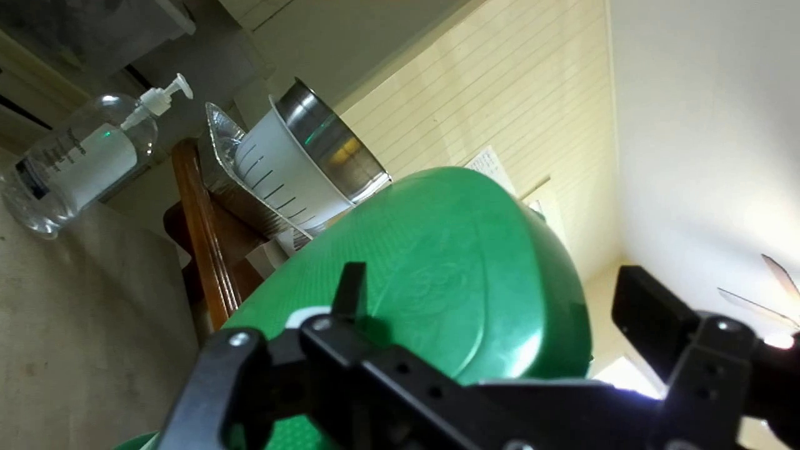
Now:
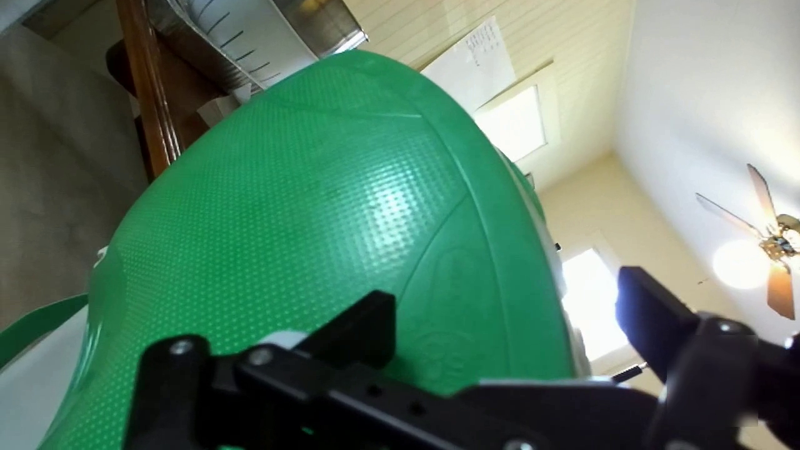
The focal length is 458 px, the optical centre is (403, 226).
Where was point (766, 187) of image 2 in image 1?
[788, 276]
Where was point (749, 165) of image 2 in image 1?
[763, 255]
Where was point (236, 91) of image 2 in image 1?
[278, 236]
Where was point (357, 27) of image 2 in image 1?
[382, 170]
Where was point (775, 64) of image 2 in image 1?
[760, 160]
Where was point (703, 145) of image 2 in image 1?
[712, 241]
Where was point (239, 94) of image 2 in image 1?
[282, 239]
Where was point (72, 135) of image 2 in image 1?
[131, 290]
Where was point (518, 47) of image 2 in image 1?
[515, 169]
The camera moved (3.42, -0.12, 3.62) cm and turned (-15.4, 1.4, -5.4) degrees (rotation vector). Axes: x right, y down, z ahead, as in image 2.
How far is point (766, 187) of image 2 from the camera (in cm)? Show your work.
Same point in image 1: (788, 276)
Lens distortion: small
With the camera's turn undone = (788, 276) rotated by (15.4, -1.4, 5.4) degrees = (768, 187)
Shift in x = 768 - 766 = 2 px, too small to triangulate
Depth ≈ 236.8 cm
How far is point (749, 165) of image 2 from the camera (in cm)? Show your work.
Same point in image 1: (763, 255)
Lens distortion: small
With the camera's turn undone = (763, 255) rotated by (15.4, -1.4, 5.4) degrees = (750, 165)
Shift in x = 750 - 749 = 1 px, too small to triangulate
Depth ≈ 238.0 cm
